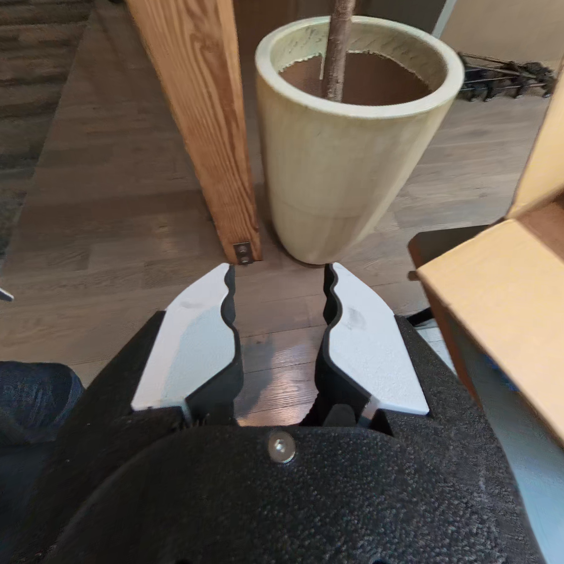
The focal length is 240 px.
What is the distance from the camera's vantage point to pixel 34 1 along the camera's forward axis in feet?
8.466

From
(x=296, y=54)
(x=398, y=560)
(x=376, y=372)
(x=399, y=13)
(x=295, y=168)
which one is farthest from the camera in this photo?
(x=399, y=13)

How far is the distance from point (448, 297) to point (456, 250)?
0.066 m

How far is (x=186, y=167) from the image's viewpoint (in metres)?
1.606

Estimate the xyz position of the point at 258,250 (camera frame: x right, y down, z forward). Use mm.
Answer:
(-125, -164, 1232)

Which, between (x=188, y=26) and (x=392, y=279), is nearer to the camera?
(x=188, y=26)

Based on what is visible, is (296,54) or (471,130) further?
(471,130)

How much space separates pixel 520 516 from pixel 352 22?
3.811ft

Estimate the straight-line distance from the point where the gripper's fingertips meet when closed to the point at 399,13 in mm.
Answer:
2725

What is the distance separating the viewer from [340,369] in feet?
0.231

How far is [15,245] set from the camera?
4.415 feet

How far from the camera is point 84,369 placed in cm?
109.1

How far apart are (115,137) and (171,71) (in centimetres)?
165.1

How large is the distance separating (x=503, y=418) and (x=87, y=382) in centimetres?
143.9

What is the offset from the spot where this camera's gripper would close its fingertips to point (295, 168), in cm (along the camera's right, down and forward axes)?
(4.2, -32.9, 55.8)

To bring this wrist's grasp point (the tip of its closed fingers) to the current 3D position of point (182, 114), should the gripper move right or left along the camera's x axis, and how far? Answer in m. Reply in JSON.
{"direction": "left", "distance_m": 0.251}

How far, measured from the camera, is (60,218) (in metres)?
1.421

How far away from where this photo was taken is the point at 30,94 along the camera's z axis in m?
1.922

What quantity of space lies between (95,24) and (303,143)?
345.8 cm

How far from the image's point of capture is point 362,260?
1338mm

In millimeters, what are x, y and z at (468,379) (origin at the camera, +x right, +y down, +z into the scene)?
(340, 178, 432)

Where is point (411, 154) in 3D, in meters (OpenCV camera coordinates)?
(0.363, -0.357, 0.661)

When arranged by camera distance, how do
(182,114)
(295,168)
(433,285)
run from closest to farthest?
1. (433,285)
2. (182,114)
3. (295,168)

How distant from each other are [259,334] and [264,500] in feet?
3.782

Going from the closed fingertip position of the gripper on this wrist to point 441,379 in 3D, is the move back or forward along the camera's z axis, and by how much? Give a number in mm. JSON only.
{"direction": "back", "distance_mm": 75}

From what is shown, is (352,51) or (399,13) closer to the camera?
(352,51)

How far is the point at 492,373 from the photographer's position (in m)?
0.431
